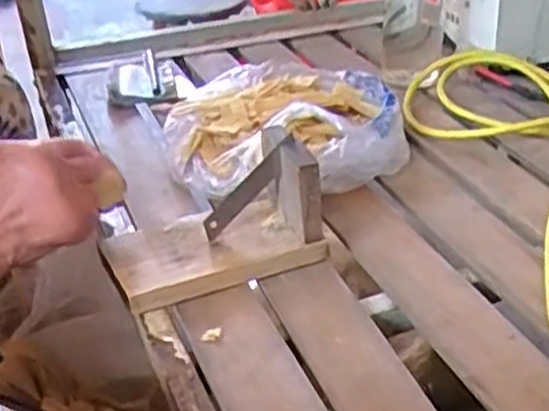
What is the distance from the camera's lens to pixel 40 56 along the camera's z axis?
1.04 meters

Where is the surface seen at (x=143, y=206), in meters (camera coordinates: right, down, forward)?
(-0.121, 0.002, 0.742)

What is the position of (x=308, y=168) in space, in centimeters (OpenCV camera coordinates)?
(2.5, -2.6, 57.2)

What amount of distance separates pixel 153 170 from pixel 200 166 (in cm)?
6.1

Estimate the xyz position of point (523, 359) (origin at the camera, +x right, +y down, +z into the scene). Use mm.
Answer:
(168, 104, 513)

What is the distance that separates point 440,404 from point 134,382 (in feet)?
1.25

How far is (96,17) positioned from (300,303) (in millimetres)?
1539

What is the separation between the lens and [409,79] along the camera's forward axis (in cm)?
91.0

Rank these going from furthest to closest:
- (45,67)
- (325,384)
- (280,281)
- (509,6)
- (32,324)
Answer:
(45,67) → (509,6) → (32,324) → (280,281) → (325,384)

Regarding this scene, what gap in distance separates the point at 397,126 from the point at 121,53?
0.41m

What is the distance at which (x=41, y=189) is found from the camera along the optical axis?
515mm

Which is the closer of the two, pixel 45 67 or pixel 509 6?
pixel 509 6

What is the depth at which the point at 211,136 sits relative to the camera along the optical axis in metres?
0.76

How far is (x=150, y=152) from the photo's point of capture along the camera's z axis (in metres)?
0.79

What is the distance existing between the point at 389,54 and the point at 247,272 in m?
0.45

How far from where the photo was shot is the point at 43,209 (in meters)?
0.51

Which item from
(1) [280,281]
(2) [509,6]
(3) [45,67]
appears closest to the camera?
(1) [280,281]

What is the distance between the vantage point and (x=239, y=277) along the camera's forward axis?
587 millimetres

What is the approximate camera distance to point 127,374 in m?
0.77

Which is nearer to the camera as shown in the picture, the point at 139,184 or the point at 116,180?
the point at 116,180

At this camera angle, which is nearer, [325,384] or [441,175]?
[325,384]

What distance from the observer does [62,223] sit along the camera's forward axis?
511 mm

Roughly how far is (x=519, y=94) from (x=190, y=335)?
0.53 m
